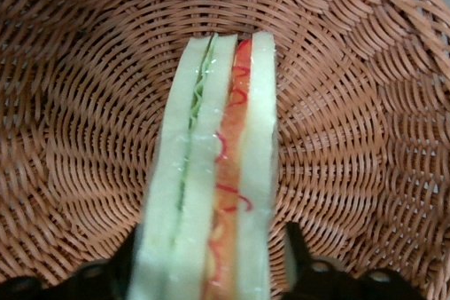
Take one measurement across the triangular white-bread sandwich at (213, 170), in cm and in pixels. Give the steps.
Real size ≈ 5.0 cm
Edges: (153, 168), (276, 174)
Size in the image = sqrt((276 - 153)^2 + (174 - 168)^2) = 123 px
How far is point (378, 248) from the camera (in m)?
0.218
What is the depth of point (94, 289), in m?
0.098
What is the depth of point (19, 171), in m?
0.208
